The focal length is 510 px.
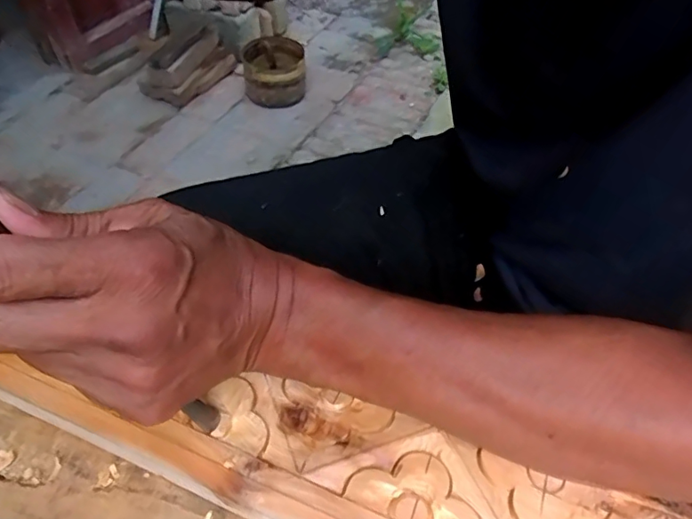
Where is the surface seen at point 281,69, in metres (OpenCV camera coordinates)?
(-0.157, -0.463, 1.252)

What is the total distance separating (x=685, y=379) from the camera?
220mm

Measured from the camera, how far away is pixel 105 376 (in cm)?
20.0

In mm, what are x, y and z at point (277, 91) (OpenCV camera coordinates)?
(-170, -419, 1283)

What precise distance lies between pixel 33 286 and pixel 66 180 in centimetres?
109.2

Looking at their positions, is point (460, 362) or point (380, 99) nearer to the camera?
point (460, 362)

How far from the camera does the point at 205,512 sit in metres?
0.267

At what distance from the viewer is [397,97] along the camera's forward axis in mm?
1390

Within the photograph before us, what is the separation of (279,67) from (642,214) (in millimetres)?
1146

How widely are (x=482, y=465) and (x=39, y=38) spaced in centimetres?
159.0

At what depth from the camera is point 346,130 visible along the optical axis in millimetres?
1280

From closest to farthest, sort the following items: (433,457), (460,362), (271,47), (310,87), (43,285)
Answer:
(43,285)
(460,362)
(433,457)
(271,47)
(310,87)

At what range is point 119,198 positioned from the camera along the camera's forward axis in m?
1.106

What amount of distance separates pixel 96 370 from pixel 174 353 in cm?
2.9

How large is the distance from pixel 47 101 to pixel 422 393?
146.4cm

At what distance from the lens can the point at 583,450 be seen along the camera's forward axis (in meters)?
0.223

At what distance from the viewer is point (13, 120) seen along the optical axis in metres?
1.291

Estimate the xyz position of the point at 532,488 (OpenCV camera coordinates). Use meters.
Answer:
(0.092, 0.113, 0.253)

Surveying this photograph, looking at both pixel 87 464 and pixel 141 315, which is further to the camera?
pixel 87 464

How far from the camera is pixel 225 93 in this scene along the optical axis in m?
1.369

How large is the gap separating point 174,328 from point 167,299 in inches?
0.51

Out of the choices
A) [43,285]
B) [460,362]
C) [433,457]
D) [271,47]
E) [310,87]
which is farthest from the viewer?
[310,87]

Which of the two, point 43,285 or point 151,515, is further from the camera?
point 151,515
